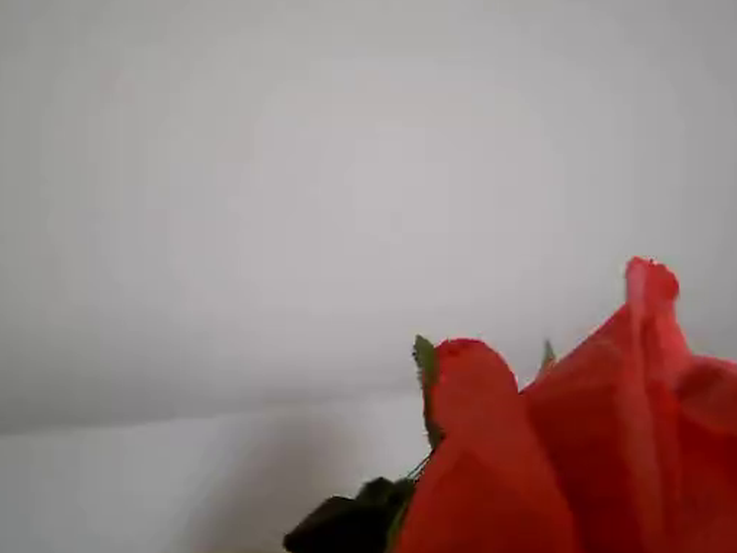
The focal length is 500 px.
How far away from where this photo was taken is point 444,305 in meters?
0.48

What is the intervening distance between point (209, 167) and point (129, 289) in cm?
13.2

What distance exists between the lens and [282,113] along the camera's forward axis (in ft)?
1.32

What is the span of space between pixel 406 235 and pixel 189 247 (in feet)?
0.63

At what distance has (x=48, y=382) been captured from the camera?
0.45 metres

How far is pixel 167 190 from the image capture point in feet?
1.34

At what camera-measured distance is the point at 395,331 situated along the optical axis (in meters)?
0.49

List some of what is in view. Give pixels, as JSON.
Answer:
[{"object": "bloom", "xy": [596, 473]}]

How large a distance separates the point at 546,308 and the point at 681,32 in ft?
0.83

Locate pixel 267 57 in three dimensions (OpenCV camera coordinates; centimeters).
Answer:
(-7.8, -16.8, 38.7)

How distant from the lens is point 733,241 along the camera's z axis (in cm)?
50.6

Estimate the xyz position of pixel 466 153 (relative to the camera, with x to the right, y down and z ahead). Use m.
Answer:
(0.083, -0.105, 0.437)

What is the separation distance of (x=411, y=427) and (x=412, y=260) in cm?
14.7

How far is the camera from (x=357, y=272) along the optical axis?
0.46m

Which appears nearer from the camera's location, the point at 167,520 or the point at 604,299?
the point at 167,520

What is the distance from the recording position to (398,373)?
1.652 ft
